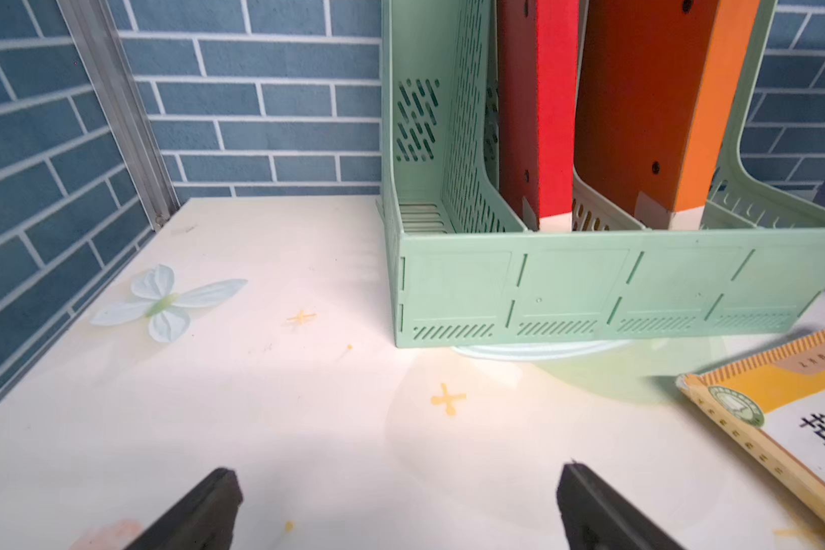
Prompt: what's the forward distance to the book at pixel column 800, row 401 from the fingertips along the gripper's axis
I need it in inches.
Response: 3.7 inches.

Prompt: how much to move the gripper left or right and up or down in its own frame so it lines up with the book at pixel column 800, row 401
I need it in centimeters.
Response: Right 25.8 centimeters / down 8.5 centimeters.

